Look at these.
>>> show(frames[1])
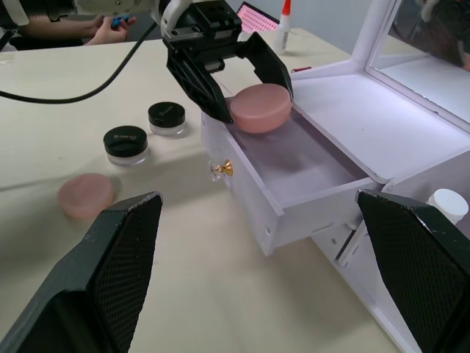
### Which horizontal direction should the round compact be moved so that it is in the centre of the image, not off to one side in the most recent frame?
Right.

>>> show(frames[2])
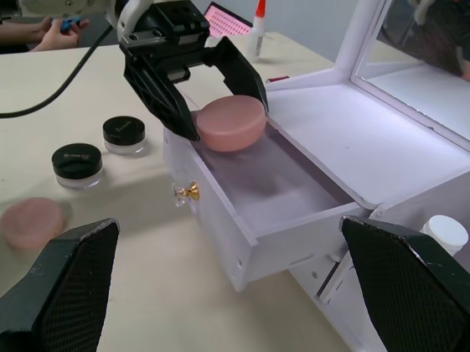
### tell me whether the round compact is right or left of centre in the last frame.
Left.

